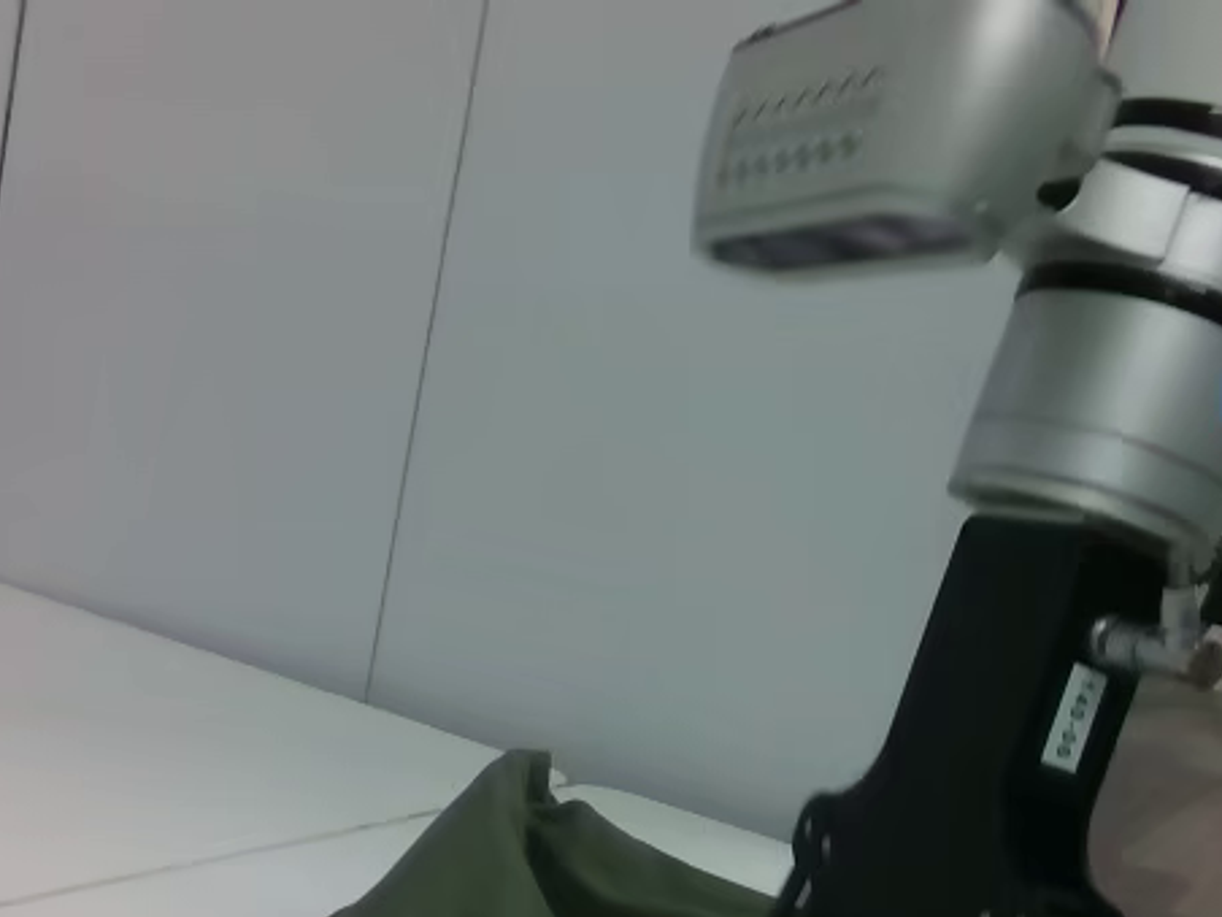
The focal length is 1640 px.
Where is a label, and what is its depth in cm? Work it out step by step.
Location: (1085, 688)
Endpoints: (1057, 770), (1091, 670)
Size in the image = sqrt((1091 - 1057)^2 + (770 - 670)^2) = 106 px
True size ≈ 2.1 cm
Depth = focal length * true size / size in the image = 1640 * 2.1 / 106 = 32.5 cm
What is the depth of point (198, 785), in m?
0.843
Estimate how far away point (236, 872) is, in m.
0.721
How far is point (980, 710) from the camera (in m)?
0.338
